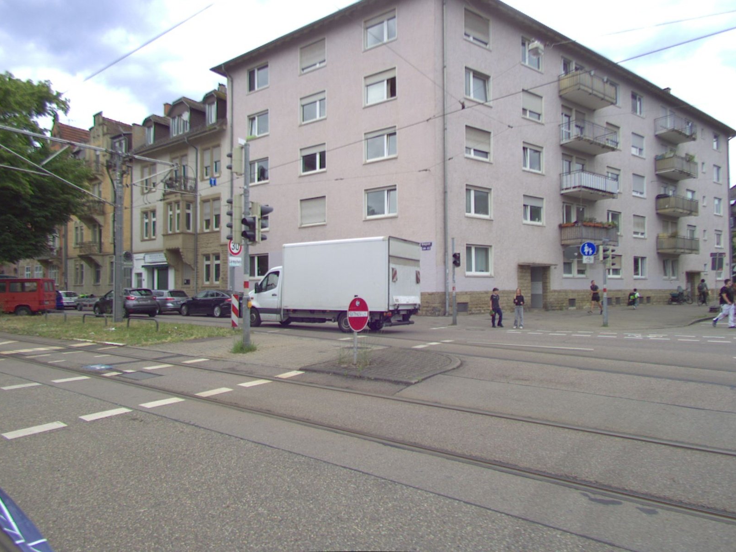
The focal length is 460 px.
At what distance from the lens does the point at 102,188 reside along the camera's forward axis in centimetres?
3957

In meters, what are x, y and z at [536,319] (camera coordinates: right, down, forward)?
(8.14, 2.02, 22.32)

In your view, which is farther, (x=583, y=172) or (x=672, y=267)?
(x=672, y=267)

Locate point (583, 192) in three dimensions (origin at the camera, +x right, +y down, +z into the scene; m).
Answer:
(12.44, -4.66, 26.59)

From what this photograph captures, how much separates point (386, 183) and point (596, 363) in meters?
15.8

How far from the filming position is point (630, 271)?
1261 inches

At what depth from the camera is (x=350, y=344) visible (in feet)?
40.8

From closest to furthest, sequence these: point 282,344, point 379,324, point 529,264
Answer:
point 282,344, point 379,324, point 529,264

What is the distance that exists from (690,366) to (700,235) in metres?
38.8

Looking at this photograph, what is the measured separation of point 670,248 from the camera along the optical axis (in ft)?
110

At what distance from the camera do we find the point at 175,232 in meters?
31.9

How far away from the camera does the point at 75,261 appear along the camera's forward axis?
42.2 meters

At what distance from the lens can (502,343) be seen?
488 inches

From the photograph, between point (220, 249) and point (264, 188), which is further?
point (220, 249)

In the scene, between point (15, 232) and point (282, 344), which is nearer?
point (282, 344)

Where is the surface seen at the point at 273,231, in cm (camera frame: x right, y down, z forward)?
(-575, -264, 2770)

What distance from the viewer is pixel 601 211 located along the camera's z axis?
1186 inches

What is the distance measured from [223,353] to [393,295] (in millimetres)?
5382

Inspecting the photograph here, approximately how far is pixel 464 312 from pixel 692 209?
24609 millimetres

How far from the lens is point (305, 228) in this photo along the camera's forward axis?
26179 millimetres

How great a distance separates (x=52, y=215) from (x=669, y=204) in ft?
128

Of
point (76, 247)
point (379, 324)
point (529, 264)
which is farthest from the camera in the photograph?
point (76, 247)

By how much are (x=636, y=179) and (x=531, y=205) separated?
42.7 ft
